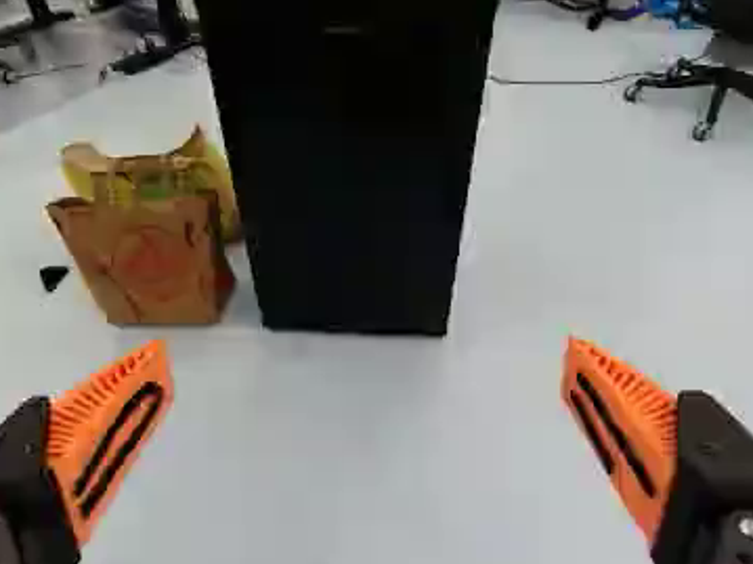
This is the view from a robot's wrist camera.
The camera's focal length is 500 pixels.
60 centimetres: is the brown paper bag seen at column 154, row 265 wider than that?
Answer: No.
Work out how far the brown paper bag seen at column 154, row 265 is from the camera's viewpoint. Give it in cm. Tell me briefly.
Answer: 117.2 centimetres.
